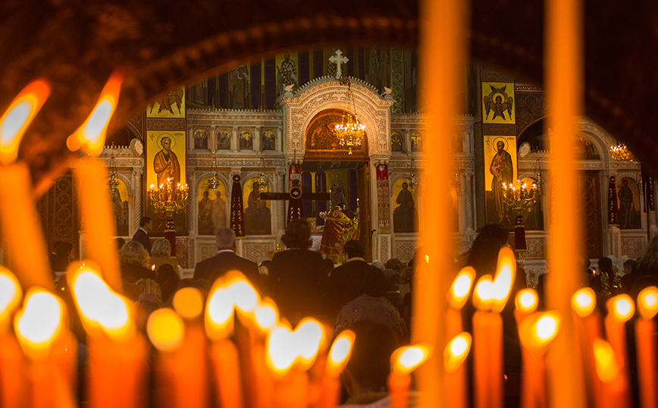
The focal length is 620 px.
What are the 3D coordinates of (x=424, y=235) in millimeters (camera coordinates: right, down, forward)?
(2378, 780, 15297)

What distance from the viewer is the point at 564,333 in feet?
9.14

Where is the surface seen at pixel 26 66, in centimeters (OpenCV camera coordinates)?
(-85, -39, 174)

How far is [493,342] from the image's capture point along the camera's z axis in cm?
304

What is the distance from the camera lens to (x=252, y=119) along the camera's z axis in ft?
50.8

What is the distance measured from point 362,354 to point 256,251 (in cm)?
1271

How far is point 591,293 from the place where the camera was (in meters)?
3.68

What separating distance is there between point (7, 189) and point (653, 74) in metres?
1.92

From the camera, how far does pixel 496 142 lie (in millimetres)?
15977

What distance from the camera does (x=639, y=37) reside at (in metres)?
1.88

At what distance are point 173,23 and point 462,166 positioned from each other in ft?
48.8

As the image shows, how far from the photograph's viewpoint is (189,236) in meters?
14.9

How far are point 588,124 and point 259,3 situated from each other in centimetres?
1644

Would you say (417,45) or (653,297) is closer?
(417,45)

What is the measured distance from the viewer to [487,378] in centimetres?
275

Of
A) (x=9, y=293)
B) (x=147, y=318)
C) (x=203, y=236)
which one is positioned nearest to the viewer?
(x=9, y=293)

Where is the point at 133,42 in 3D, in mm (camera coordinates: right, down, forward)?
(-576, -476, 1814)

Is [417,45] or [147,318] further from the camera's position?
[147,318]

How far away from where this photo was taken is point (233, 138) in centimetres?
1544

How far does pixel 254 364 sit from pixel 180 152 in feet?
41.3

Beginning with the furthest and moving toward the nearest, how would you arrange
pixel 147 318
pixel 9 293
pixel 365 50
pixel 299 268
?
pixel 365 50 > pixel 299 268 > pixel 147 318 > pixel 9 293

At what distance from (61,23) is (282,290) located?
2.90 m

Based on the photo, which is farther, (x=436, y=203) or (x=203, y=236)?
(x=203, y=236)
